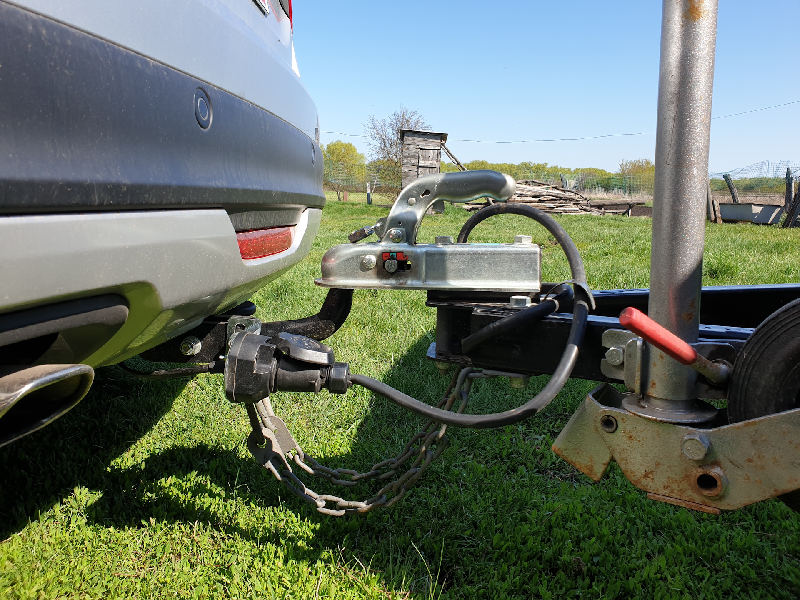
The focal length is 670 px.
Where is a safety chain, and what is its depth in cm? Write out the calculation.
Position in the image: (283, 439)
Edge pixels: (264, 466), (446, 441)
Size in pixels = sqrt((446 - 264)^2 + (466 - 441)^2) = 184 px
Real size: about 22.8 cm
Distance from the camera = focal length * real size / size in pixels = 670 * 22.8 / 184 = 83.0 cm
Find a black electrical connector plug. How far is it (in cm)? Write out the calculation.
Position in the image: (281, 367)
Edge pixels: (225, 367), (348, 367)
Size in pixels = 348 - 225 = 123 px
Real size: about 13.1 cm
Distance from the camera = focal length * real size / size in pixels = 670 * 13.1 / 123 = 71.4 cm
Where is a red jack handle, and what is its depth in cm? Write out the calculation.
Position in the image: (672, 345)
Edge pixels: (621, 312), (727, 379)
Size in pixels = sqrt((727 - 621)^2 + (379 - 312)^2) = 125 px
Real size: about 10.6 cm
Distance from the camera = focal length * real size / size in pixels = 670 * 10.6 / 125 = 56.8 cm
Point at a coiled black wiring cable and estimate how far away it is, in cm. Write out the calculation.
Position in the image: (566, 357)
Edge pixels: (450, 424), (573, 241)
Size in pixels = sqrt((573 - 450)^2 + (424 - 241)^2) = 220 px
Real size: about 22.3 cm
Distance from the camera = focal length * real size / size in pixels = 670 * 22.3 / 220 = 67.9 cm
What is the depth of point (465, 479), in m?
0.96
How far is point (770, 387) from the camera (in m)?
0.60
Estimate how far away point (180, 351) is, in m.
0.83
